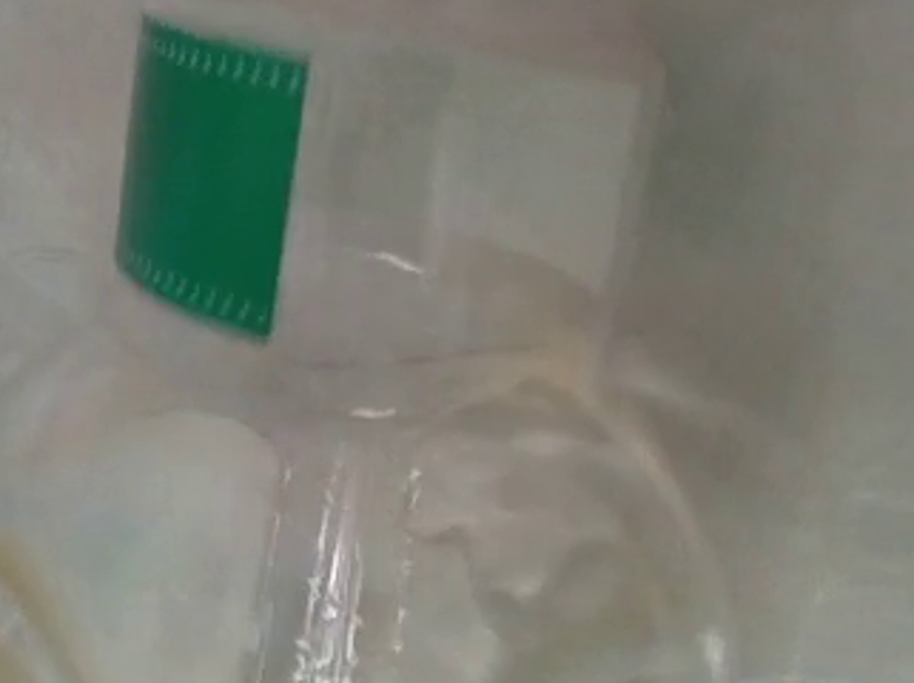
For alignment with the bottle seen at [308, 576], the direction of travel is left.
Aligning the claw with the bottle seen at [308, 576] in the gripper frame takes 1 in left and 1 in down.
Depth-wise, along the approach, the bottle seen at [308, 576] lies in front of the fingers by 1 in.
